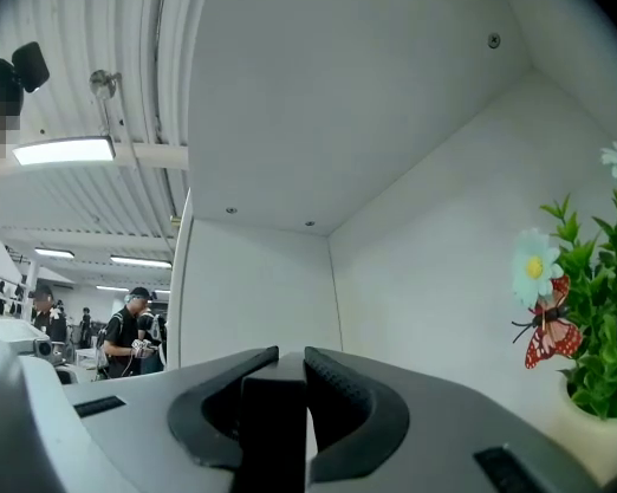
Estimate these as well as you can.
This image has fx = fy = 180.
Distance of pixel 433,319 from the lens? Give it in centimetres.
roughly 16.1cm
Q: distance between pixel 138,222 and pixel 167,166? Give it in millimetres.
roughly 1549mm
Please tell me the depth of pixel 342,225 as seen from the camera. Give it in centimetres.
roughly 31.2cm
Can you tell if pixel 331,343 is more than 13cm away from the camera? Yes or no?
yes
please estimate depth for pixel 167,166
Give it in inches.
roughly 49.9in
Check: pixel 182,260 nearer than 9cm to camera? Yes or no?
no
